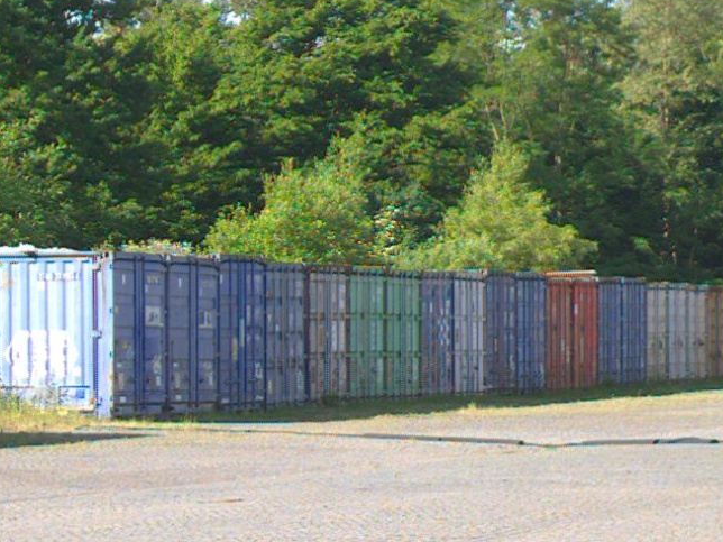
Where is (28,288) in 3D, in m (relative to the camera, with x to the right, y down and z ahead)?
(-5.11, 0.28, 58.89)

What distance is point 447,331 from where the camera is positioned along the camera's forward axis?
74307 mm

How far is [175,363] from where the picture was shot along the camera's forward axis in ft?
195

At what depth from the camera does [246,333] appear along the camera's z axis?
62749 millimetres

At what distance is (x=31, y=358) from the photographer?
5884cm

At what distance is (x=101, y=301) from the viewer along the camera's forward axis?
58574mm

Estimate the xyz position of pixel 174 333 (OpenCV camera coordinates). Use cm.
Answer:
(-288, 96, 5947)

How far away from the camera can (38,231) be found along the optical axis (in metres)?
69.7

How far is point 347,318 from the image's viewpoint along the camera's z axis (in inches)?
2684

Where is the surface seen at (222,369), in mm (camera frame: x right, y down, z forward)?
(-2230, 1571, 61586)

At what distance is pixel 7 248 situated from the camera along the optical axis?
5927cm

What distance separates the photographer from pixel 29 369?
58.7 metres
